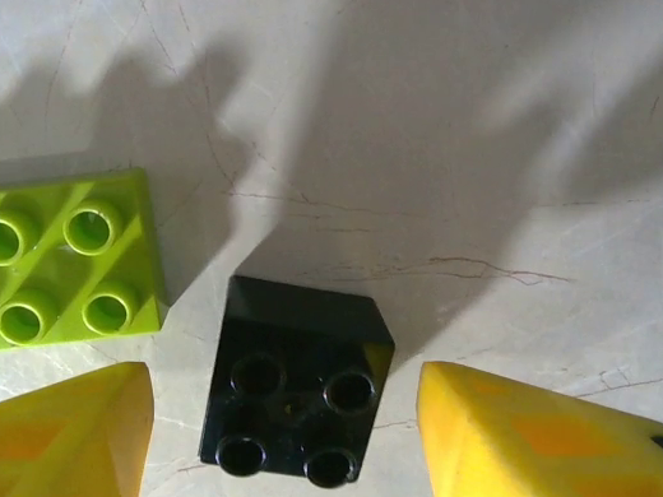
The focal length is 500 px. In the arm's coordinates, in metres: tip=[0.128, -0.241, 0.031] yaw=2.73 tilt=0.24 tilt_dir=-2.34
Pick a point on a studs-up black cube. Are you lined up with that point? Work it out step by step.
Studs-up black cube: pixel (298, 380)
Where the gripper would land: (283, 389)
Gap right in the picture ≈ 0.003 m
Gap up in the picture ≈ 0.003 m
Picture right, in the arm's axes = (cos(yaw), sin(yaw)) = (cos(2.73), sin(2.73)) = (-0.916, 0.400)
Picture up, in the arm's axes = (-sin(yaw), cos(yaw)) = (-0.400, -0.916)
Move = gap right × picture right + gap up × picture up = 0.003 × (-0.916, 0.400) + 0.003 × (-0.400, -0.916) = (-0.004, -0.002) m
Target = tip + move = (0.128, -0.241) + (-0.004, -0.002) = (0.124, -0.243) m
Distance to move = √((-0.004)² + (-0.002)²) = 0.004 m
Lined up (within 0.02 m)? 0.004 < 0.02, so yes
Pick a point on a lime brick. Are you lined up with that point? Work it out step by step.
Lime brick: pixel (13, 265)
Where the gripper would land: (283, 389)
Gap right in the picture ≈ -0.049 m
Gap up in the picture ≈ 0.023 m
Picture right, in the arm's axes = (cos(yaw), sin(yaw)) = (cos(2.73), sin(2.73)) = (-0.916, 0.400)
Picture up, in the arm's axes = (-sin(yaw), cos(yaw)) = (-0.400, -0.916)
Move = gap right × picture right + gap up × picture up = -0.049 × (-0.916, 0.400) + 0.023 × (-0.400, -0.916) = (0.036, -0.041) m
Target = tip + move = (0.128, -0.241) + (0.036, -0.041) = (0.164, -0.282) m
Distance to move = √(0.036² + (-0.041)²) = 0.055 m
Lined up (within 0.02 m)? 0.055 ≥ 0.02, so no
